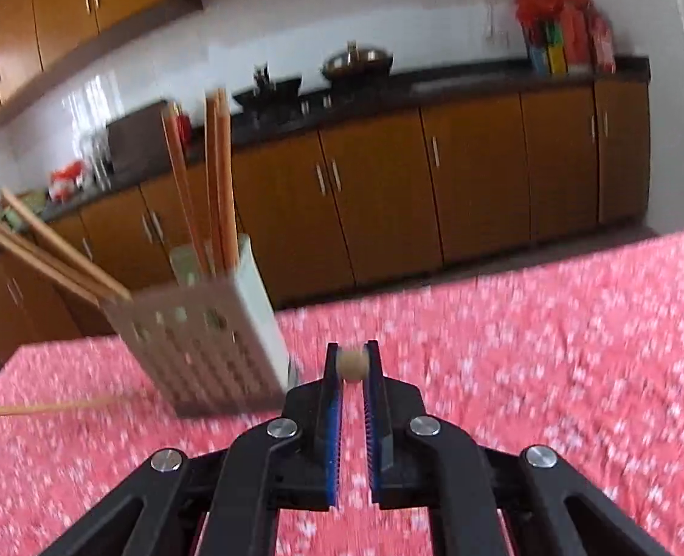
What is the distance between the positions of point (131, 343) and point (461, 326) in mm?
293

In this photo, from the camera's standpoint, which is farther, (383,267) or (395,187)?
(383,267)

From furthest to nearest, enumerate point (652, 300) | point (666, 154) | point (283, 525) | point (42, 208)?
point (42, 208) > point (666, 154) > point (652, 300) > point (283, 525)

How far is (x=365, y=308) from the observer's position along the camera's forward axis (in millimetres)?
404

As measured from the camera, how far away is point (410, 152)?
4.101 ft

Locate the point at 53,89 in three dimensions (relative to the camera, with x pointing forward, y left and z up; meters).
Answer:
(1.485, 1.700, 1.063)

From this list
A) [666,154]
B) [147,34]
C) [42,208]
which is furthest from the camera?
[42,208]

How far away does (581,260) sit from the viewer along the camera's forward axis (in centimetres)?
38.1

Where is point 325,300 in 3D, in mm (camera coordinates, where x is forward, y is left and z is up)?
(1552, 68, -94)

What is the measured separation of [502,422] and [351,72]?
1.368m

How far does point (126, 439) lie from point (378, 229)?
120.2 cm

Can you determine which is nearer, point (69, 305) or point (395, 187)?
point (395, 187)

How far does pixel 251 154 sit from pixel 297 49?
0.706 metres

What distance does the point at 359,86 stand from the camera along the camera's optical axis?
134.6cm

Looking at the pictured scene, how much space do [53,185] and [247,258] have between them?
6.968 ft

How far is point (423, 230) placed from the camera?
1403 millimetres

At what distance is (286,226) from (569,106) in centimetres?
120.4

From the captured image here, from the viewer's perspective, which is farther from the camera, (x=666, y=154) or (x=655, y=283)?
(x=666, y=154)

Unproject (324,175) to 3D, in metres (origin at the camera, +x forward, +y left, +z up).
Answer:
(1.287, 0.063, 0.359)

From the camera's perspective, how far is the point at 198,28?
4.716 feet

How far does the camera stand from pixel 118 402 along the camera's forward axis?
1.122 feet

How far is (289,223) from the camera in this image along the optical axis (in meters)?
1.374

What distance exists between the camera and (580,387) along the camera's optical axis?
0.240m
